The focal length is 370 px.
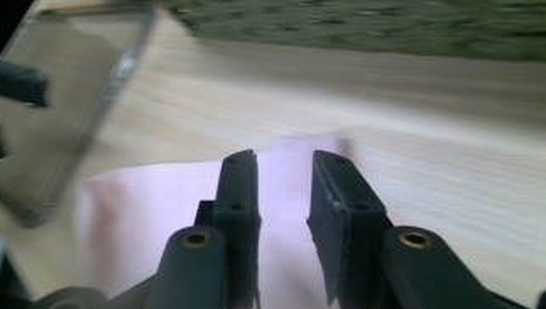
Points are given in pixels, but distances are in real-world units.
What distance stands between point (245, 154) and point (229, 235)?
3.6 cm

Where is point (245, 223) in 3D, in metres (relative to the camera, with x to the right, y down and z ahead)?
(-0.006, 0.014, 0.074)

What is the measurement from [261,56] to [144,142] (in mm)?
92

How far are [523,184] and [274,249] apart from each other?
89mm

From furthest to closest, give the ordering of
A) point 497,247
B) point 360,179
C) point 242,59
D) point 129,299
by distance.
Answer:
1. point 242,59
2. point 497,247
3. point 360,179
4. point 129,299

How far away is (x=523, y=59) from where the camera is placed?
127mm

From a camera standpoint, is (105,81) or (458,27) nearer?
(458,27)

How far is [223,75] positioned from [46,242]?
170mm

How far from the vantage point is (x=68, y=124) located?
29.1 centimetres

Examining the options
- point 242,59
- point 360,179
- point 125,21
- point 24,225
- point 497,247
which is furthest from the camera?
point 125,21

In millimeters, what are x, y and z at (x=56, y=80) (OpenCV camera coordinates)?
(-210, -72, 342)

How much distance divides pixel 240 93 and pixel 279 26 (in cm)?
4.1

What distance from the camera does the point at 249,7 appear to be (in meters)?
0.18

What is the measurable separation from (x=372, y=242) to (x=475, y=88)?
0.287ft

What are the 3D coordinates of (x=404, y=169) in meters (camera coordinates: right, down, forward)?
(0.048, 0.006, 0.136)

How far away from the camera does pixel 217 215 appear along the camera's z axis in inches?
2.93

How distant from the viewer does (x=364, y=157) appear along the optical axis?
146mm

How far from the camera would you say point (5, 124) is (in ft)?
1.21

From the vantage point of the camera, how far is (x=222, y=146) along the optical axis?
0.19m

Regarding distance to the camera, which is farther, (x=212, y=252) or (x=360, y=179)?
(x=360, y=179)

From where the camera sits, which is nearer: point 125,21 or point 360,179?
point 360,179

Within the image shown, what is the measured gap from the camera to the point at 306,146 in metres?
0.16

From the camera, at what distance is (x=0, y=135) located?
0.18 meters
